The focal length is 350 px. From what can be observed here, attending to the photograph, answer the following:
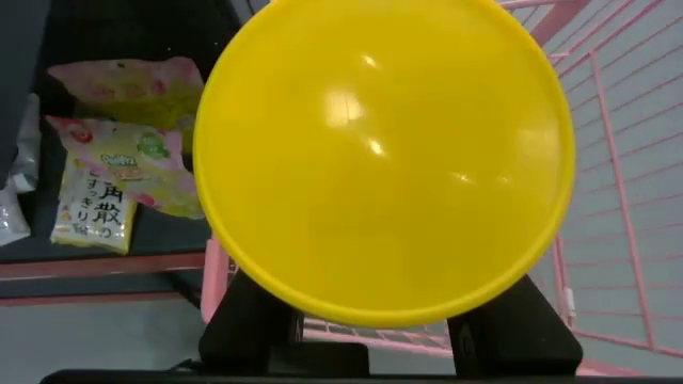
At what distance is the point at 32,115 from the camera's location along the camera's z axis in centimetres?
61.3

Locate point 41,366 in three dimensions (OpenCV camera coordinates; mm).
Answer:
(-861, 495, 996)

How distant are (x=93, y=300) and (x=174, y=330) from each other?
0.869ft

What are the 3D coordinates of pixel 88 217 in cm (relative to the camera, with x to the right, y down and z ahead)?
(-40.4, 3.7, 55.2)

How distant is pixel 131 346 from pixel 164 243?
25.13 inches

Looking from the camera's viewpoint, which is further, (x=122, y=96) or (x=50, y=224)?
(x=50, y=224)

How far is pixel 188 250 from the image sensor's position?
0.555 m

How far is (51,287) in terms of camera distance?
3.241ft

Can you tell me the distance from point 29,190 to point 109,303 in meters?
0.562

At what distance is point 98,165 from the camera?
446mm

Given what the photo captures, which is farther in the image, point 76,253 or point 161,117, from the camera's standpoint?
point 76,253

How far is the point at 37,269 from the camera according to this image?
1.889ft

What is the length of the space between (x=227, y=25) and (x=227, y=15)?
1.2cm

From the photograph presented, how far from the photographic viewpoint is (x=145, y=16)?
45.5cm

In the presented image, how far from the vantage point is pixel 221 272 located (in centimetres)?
32.0

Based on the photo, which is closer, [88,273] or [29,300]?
[88,273]

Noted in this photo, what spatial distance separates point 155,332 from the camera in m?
0.988

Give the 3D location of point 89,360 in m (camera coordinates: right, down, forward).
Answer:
(-0.720, 0.476, 0.989)

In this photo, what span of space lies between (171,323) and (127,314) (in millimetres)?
137

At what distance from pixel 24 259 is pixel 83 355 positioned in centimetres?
59.4

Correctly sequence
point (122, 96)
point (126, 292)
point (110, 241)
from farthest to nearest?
point (126, 292) > point (110, 241) > point (122, 96)

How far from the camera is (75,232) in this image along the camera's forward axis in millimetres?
551

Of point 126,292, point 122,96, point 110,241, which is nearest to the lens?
point 122,96
